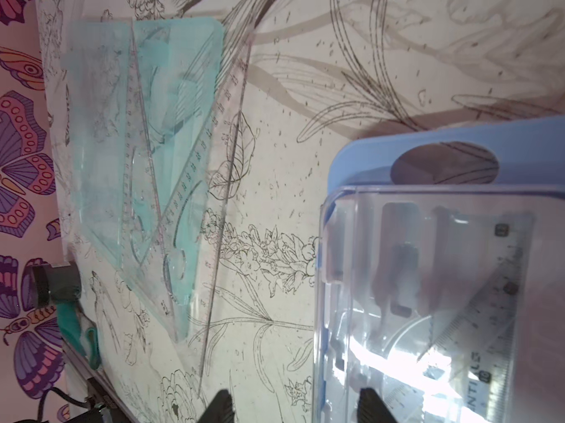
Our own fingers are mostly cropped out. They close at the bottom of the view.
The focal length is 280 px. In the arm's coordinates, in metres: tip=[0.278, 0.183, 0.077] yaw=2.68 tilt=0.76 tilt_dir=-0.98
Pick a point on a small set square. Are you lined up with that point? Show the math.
Small set square: at (477, 304)
Going straight down, the gripper lands at: (365, 349)
Error right in the picture: about 0.043 m
Error up in the picture: about 0.029 m
Picture right, in the arm's axes = (cos(yaw), sin(yaw)) = (cos(2.68), sin(2.68)) = (-0.895, 0.445)
Picture up, in the arm's axes = (-sin(yaw), cos(yaw)) = (-0.445, -0.895)
Move = error right * picture right + error up * picture up = 0.043 * (-0.895, 0.445) + 0.029 * (-0.445, -0.895) = (-0.051, -0.007) m
Target = tip + move = (0.278, 0.183) + (-0.051, -0.007) = (0.227, 0.176) m
Distance to move = sqrt((-0.051)^2 + (-0.007)^2) = 0.051 m
Lined up (within 0.02 m)? 0.051 >= 0.02, so no
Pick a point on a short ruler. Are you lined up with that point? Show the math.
Short ruler: at (503, 369)
Going straight down, the gripper lands at: (365, 349)
Error right in the picture: about 0.053 m
Error up in the picture: about 0.008 m (measured in the arm's xy plane; from this camera angle, the point appears below the landing spot)
Picture right, in the arm's axes = (cos(yaw), sin(yaw)) = (cos(2.68), sin(2.68)) = (-0.895, 0.445)
Picture up, in the arm's axes = (-sin(yaw), cos(yaw)) = (-0.445, -0.895)
Move = error right * picture right + error up * picture up = 0.053 * (-0.895, 0.445) + 0.008 * (-0.445, -0.895) = (-0.051, 0.016) m
Target = tip + move = (0.278, 0.183) + (-0.051, 0.016) = (0.227, 0.199) m
Distance to move = sqrt((-0.051)^2 + 0.016^2) = 0.053 m
Lined up (within 0.02 m)? 0.053 >= 0.02, so no
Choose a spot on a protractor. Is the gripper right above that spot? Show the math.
Protractor: at (408, 335)
Going straight down, the gripper lands at: (365, 349)
Error right in the picture: about 0.019 m
Error up in the picture: about 0.012 m
Picture right, in the arm's axes = (cos(yaw), sin(yaw)) = (cos(2.68), sin(2.68)) = (-0.895, 0.445)
Picture up, in the arm's axes = (-sin(yaw), cos(yaw)) = (-0.445, -0.895)
Move = error right * picture right + error up * picture up = 0.019 * (-0.895, 0.445) + 0.012 * (-0.445, -0.895) = (-0.022, -0.002) m
Target = tip + move = (0.278, 0.183) + (-0.022, -0.002) = (0.256, 0.181) m
Distance to move = sqrt((-0.022)^2 + (-0.002)^2) = 0.022 m
Lined up (within 0.02 m)? 0.022 >= 0.02, so no
